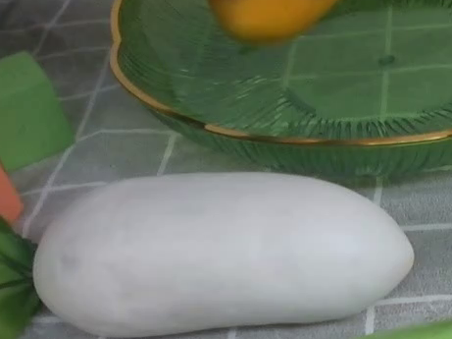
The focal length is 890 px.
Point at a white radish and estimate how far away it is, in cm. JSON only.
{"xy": [222, 250], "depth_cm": 28.0}
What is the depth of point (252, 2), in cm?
31.8
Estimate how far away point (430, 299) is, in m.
0.31
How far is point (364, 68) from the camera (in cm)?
43.1
